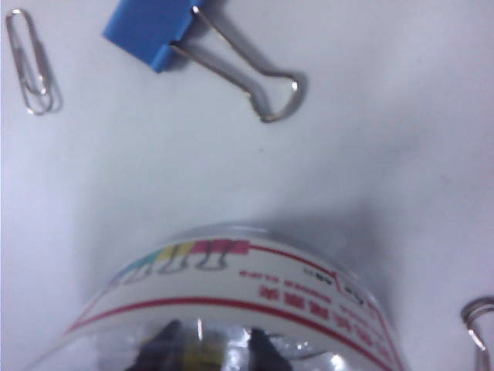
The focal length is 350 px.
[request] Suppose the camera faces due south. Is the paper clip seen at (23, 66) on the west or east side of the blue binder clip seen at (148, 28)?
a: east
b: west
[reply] a
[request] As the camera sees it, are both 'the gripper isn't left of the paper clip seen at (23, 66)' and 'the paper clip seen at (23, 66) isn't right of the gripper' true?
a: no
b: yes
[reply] b
